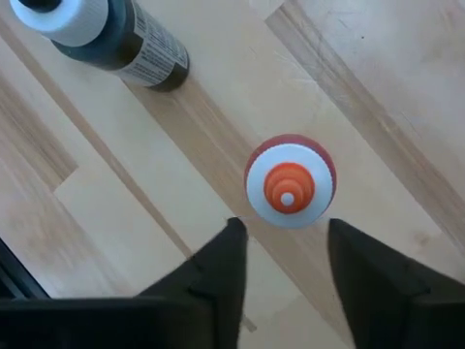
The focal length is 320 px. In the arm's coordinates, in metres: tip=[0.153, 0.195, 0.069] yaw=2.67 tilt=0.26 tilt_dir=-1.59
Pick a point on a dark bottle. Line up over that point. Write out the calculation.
Dark bottle: at (105, 33)
Going straight down, the gripper lands at: (291, 189)
Gap right in the picture: about -0.069 m
Gap up in the picture: about 0.071 m
Picture right, in the arm's axes = (cos(yaw), sin(yaw)) = (cos(2.67), sin(2.67)) = (-0.891, 0.454)
Picture up, in the arm's axes = (-sin(yaw), cos(yaw)) = (-0.454, -0.891)
Move = gap right * picture right + gap up * picture up = -0.069 * (-0.891, 0.454) + 0.071 * (-0.454, -0.891) = (0.029, -0.095) m
Target = tip + move = (0.153, 0.195) + (0.029, -0.095) = (0.182, 0.100) m
Length of the move = sqrt(0.029^2 + (-0.095)^2) = 0.099 m
Lined up already (within 0.02 m)? 0.099 >= 0.02, so no
